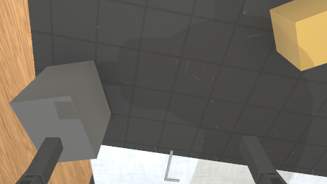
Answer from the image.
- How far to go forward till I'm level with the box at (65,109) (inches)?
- 1.4 inches
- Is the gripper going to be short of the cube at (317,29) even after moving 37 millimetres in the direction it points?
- yes
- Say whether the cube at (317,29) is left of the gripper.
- no
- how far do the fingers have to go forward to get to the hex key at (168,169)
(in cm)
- 8.7 centimetres
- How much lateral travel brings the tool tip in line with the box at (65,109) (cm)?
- 6.1 centimetres to the left
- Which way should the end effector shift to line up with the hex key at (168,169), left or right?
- right
